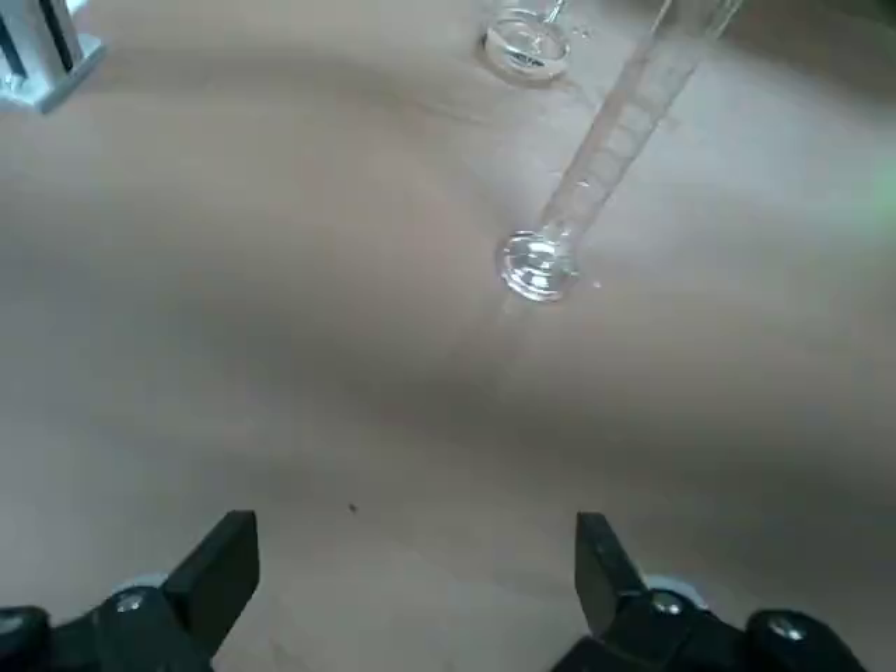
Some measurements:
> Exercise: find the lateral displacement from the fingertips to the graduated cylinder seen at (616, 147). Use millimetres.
right by 98 mm
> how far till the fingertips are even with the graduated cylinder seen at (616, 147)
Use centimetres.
16.7 cm
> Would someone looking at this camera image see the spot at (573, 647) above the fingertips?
no
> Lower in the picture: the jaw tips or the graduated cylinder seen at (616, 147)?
the jaw tips
